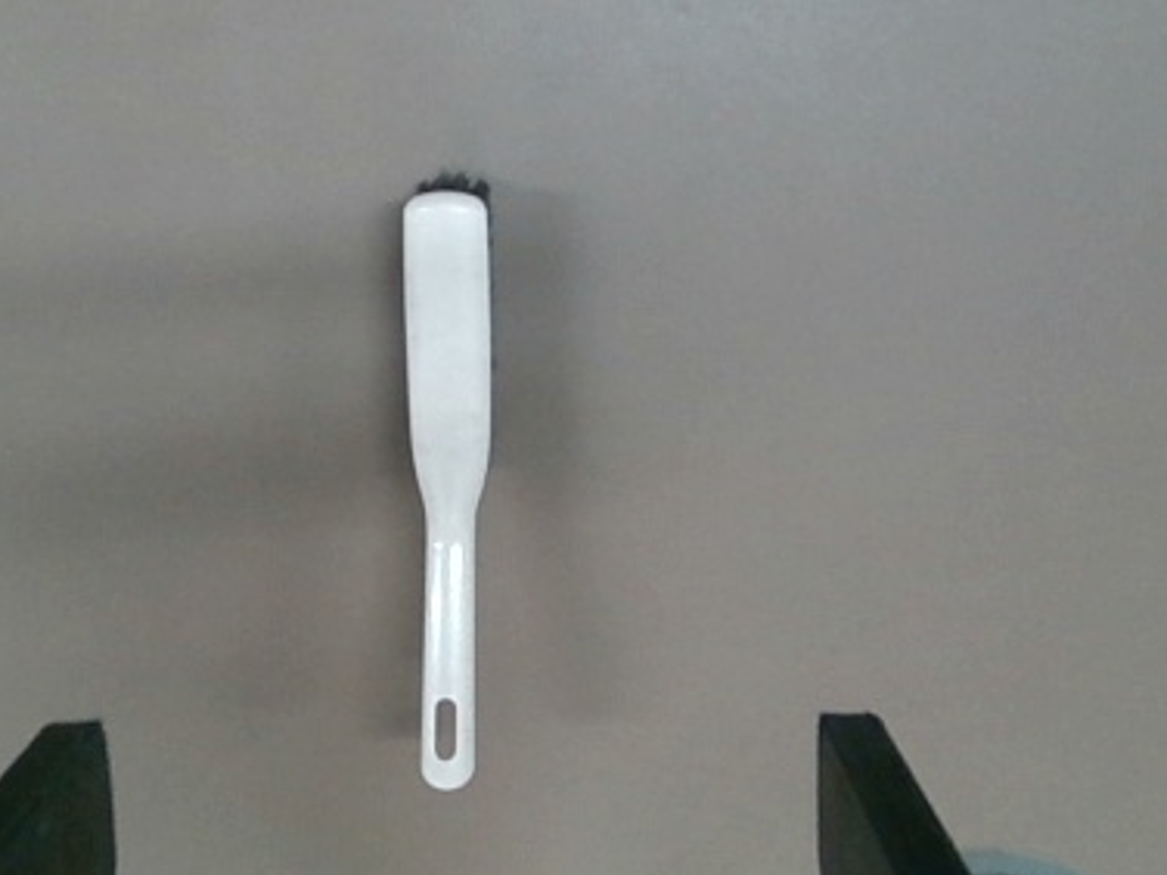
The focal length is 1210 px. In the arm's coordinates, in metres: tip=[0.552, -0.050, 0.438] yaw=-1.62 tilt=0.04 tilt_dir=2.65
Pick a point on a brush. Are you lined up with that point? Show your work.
Brush: at (445, 218)
Going straight down, the gripper lands at: (530, 283)
Gap right in the image ≈ -0.038 m
Gap up in the image ≈ 0.036 m
Image right, in the arm's axes = (cos(yaw), sin(yaw)) = (cos(-1.62), sin(-1.62)) = (-0.049, -0.999)
Image up, in the arm's axes = (-sin(yaw), cos(yaw)) = (0.999, -0.049)
Move = gap right · image right + gap up · image up = -0.038 · (-0.049, -0.999) + 0.036 · (0.999, -0.049) = (0.038, 0.036) m
New position = tip + move = (0.552, -0.050) + (0.038, 0.036) = (0.590, -0.014) m
Distance to move = √(0.038² + 0.036²) = 0.052 m
Lined up (within 0.02 m)? 0.052 ≥ 0.02, so no
